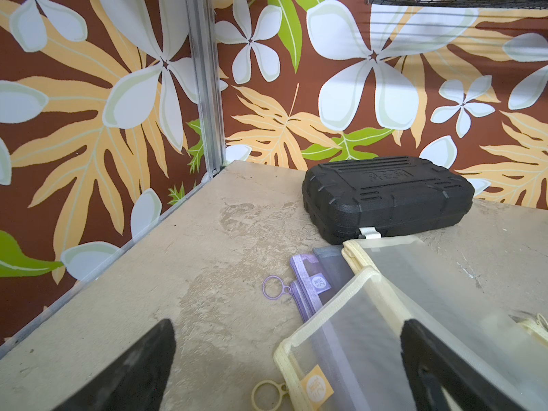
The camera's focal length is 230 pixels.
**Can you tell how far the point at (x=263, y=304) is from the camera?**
Around 24 cm

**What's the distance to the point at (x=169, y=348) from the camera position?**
Around 10 cm

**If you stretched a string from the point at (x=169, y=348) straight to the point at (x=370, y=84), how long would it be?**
Around 47 cm

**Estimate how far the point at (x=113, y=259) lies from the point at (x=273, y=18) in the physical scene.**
Around 46 cm

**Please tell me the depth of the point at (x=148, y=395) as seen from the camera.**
Around 8 cm

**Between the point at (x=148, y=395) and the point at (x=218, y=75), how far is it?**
Around 52 cm

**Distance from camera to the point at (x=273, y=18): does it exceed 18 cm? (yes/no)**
Yes

